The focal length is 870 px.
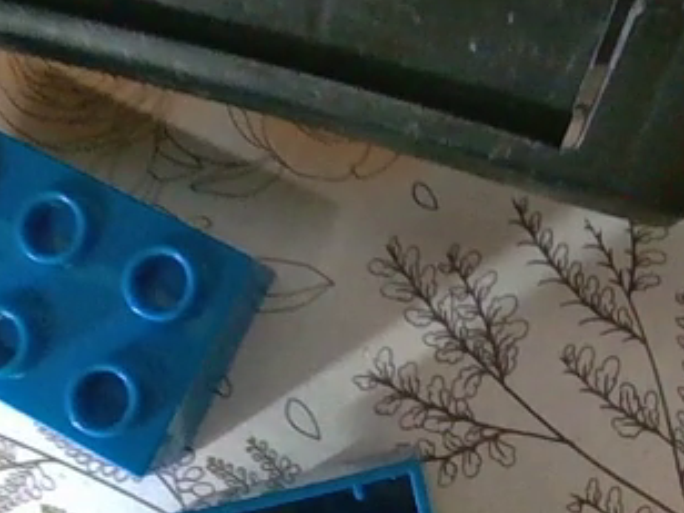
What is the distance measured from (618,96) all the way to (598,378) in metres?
0.05

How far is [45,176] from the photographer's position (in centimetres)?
11.3

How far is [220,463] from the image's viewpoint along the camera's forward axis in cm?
12.6

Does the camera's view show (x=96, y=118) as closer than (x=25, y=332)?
No

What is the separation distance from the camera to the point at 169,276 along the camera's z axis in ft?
0.36

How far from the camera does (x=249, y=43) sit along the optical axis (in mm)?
96

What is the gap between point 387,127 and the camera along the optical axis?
3.82 inches

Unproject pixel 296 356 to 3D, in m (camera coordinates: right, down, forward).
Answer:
(-0.007, 0.015, 0.127)

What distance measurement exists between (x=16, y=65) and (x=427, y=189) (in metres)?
0.07

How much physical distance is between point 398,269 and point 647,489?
0.05 meters

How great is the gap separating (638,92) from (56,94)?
0.291 ft

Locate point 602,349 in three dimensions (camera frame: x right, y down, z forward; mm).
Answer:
(37, 13, 123)

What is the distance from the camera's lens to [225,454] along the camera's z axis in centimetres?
12.6

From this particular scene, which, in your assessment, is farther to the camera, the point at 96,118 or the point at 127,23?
the point at 96,118

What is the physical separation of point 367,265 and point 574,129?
4.4 cm

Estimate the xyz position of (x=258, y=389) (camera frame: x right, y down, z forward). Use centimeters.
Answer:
(-1.2, 2.0, 12.7)

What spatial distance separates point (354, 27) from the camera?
0.302 feet

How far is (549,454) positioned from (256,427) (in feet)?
0.14

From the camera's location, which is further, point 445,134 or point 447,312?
point 447,312

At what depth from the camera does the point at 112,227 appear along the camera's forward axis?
0.11m

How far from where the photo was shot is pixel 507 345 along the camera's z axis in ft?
0.41
